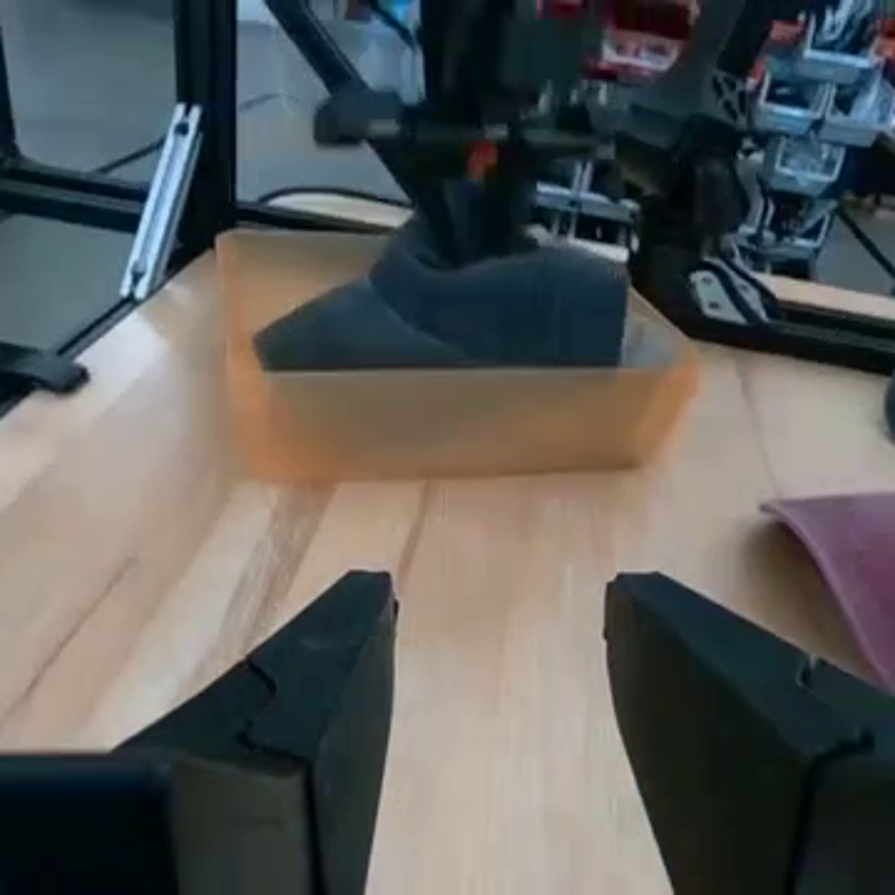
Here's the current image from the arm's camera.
How far is the fingertip position from the orange bin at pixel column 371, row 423?
Answer: 28.9 centimeters
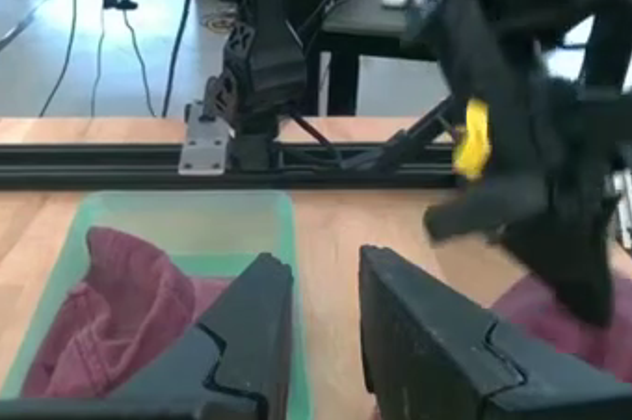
How far is the fingertip position from the maroon hat at pixel column 136, row 301?
Answer: 29.5 centimeters
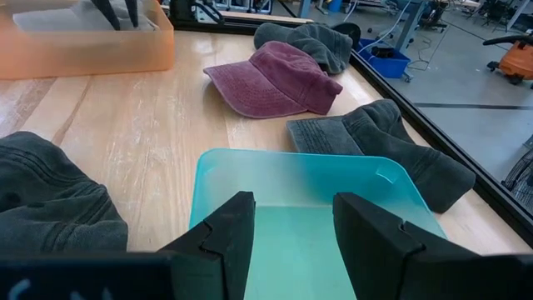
How far is the fingertip position from the teal tray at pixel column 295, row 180?
Answer: 14.9 centimeters
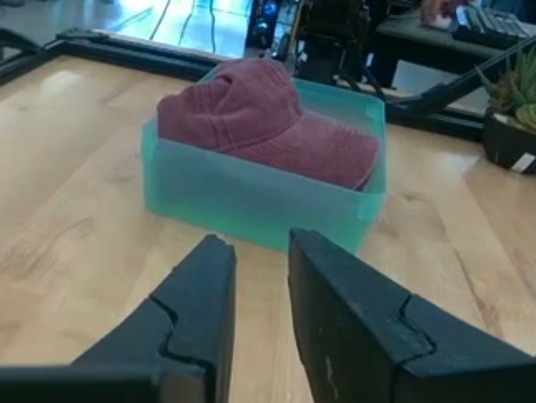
How far is the fingertip position from the teal tray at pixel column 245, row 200?
Answer: 29.4 centimeters
